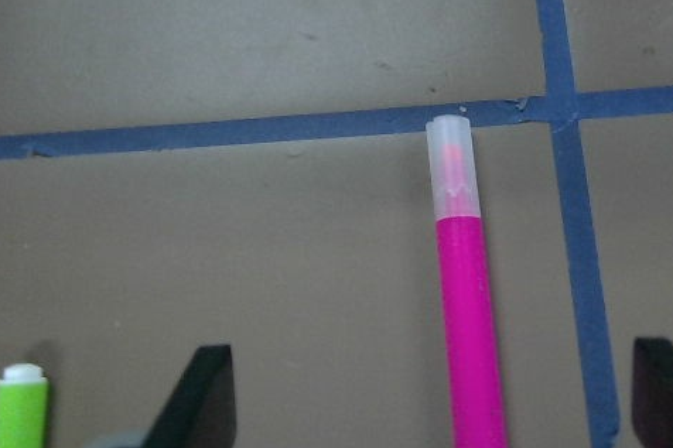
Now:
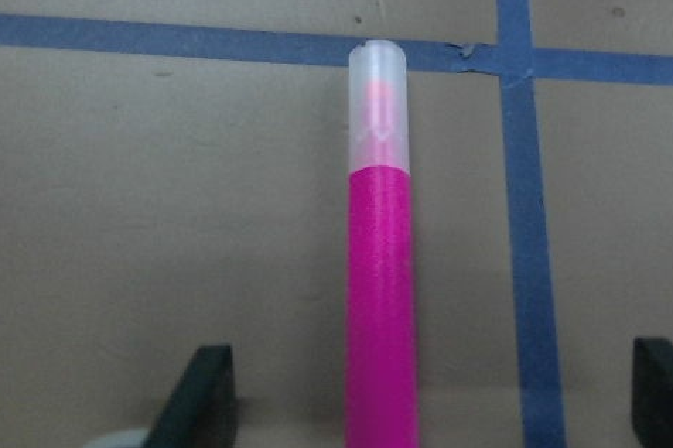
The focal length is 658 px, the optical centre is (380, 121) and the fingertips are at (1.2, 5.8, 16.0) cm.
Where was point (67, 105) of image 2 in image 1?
[230, 189]
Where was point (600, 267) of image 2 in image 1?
[644, 283]
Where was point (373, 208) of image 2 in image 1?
[454, 253]
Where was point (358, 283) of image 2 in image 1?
[450, 314]
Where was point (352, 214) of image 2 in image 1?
[441, 256]
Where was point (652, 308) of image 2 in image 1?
out of view
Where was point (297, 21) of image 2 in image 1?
[386, 98]
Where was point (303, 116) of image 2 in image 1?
[399, 176]
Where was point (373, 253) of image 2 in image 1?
[459, 289]
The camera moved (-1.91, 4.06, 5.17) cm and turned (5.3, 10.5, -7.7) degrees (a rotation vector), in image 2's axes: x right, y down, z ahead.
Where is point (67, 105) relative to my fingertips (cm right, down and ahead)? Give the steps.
Match in image 1: (230, 189)
Lens distortion: small
Without the rotation = (230, 189) rotated by (-5.3, -10.5, 7.7) degrees = (80, 227)
Disparity in y = 227 - 105 = 122 px
Pixels from centre = 227 - 121 = 106 px
Depth = (focal length × move down - pixels from centre × move ahead) / disparity = (658 × 4.06 - 106 × 5.17) / 122 = (2671.48 - 548.02) / 122 = 2123.46 / 122 = 17.4 cm
Right of the camera = (x - centre x) × depth / focal length = (67 - 380) × 17.4 / 658 = -8.3 cm
Down from the camera = (y - centre y) × depth / focal length = (105 - 121) × 17.4 / 658 = -0.4 cm
Offset = (right, down, depth) - fingertips = (-8.3, -0.4, 17.4) - (1.2, 5.8, 16.0) = (-9.5, -6.2, 1.4) cm
Between the fingers? no
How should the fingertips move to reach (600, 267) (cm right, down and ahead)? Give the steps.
Match in image 1: (644, 283)
Lens distortion: small
Without the rotation = (644, 283) rotated by (-5.3, -10.5, 7.7) degrees = (491, 365)
Disparity in x = 491 - 600 = -109 px
Pixels from centre = 491 - 380 = 111 px
Depth = (focal length × move right - pixels from centre × move ahead) / disparity = (658 × (-1.91) - 111 × 5.17) / (-109) = (-1256.78 - 573.87) / (-109) = -1830.65 / (-109) = 16.8 cm
Right of the camera = (x - centre x) × depth / focal length = (600 - 380) × 16.8 / 658 = 5.6 cm
Down from the camera = (y - centre y) × depth / focal length = (267 - 121) × 16.8 / 658 = 3.7 cm
Offset = (right, down, depth) - fingertips = (5.6, 3.7, 16.8) - (1.2, 5.8, 16.0) = (4.4, -2.1, 0.8) cm
Between the fingers? no
